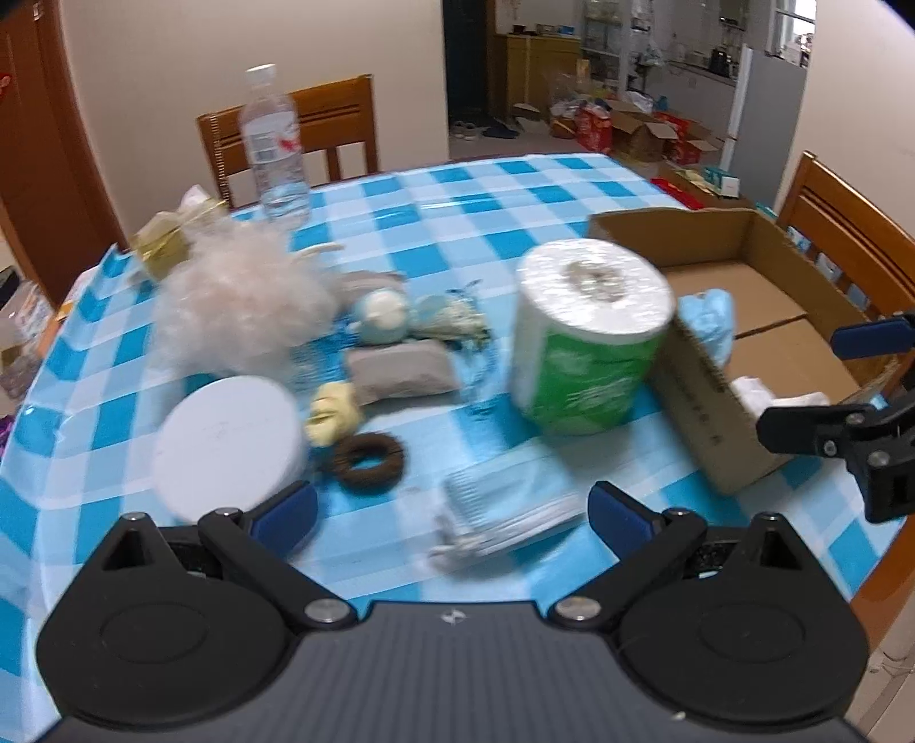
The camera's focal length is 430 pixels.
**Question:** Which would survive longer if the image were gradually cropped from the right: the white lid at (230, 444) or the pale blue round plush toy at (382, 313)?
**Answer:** The white lid

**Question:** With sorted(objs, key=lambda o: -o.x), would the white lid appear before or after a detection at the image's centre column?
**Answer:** After

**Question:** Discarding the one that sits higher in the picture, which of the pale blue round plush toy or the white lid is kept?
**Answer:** The white lid

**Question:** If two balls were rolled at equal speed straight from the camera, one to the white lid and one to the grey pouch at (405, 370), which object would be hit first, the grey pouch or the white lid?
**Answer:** The white lid

